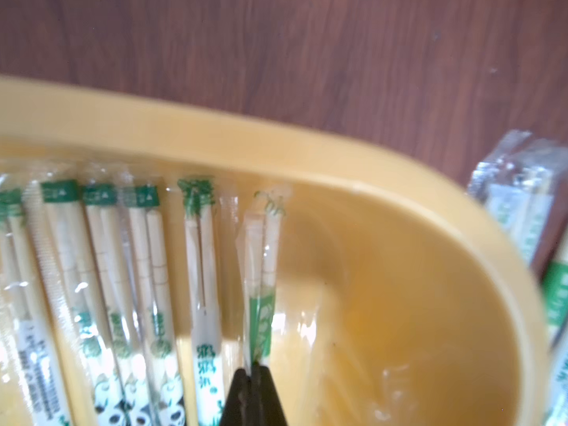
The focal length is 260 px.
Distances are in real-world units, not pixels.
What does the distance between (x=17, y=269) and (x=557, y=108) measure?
202mm

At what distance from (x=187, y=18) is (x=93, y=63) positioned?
0.033m

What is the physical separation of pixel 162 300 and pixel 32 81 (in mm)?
79

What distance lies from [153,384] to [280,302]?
6.1 centimetres

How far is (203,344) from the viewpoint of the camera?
100 mm

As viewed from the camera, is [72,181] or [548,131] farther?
[548,131]

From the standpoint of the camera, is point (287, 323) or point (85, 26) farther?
point (287, 323)

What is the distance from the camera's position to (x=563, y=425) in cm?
15.4

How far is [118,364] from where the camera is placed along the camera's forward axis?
96 mm

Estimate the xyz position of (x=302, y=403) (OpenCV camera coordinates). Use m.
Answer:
(0.008, 0.081, 0.118)

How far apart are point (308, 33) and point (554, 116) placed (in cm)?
9.7

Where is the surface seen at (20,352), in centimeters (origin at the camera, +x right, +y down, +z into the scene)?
(-9.9, 4.9, 8.6)

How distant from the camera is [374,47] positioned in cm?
9.4

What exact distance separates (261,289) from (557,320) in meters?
0.138

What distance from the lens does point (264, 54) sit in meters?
0.088

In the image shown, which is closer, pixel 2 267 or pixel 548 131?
pixel 2 267

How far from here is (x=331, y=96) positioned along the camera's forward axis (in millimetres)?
94

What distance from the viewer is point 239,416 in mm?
64

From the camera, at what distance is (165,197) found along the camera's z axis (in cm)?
8.8

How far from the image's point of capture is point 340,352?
110 millimetres

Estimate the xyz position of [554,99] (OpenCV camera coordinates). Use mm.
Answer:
(97, -39, 109)
